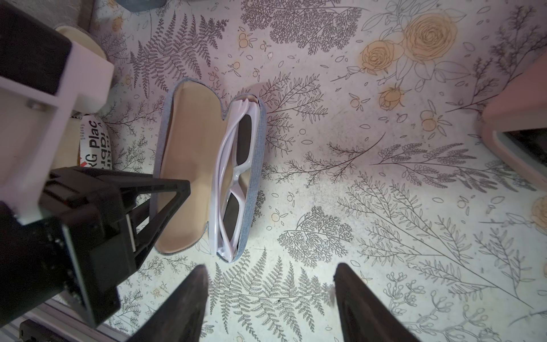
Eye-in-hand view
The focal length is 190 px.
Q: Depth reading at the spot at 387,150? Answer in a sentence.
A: Its depth is about 19.1 cm.
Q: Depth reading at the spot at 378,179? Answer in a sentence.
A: Its depth is about 19.3 cm.
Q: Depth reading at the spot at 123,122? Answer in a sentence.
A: Its depth is about 25.3 cm.
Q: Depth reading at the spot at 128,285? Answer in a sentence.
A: Its depth is about 24.7 cm.
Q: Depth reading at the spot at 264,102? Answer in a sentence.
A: Its depth is about 21.7 cm.
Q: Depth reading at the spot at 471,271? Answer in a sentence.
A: Its depth is about 17.6 cm.
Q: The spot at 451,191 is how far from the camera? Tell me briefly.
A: Looks like 17.9 cm.
